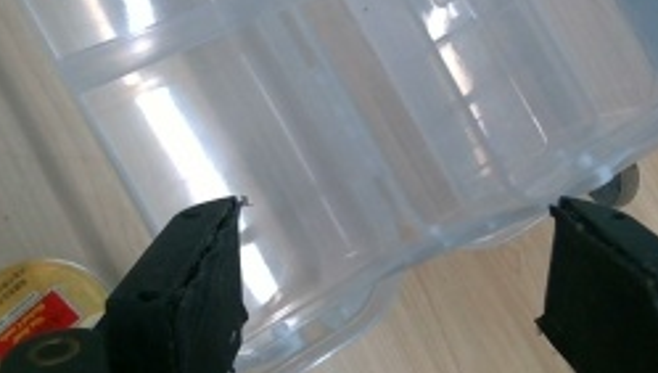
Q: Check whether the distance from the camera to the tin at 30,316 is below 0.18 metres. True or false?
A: false
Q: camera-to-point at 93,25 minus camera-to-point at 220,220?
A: 0.215 metres
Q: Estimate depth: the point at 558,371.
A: 0.345 metres
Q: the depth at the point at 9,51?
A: 0.298 metres
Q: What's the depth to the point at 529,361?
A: 0.342 metres
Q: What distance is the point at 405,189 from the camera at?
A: 0.338 metres
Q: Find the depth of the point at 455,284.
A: 0.338 metres
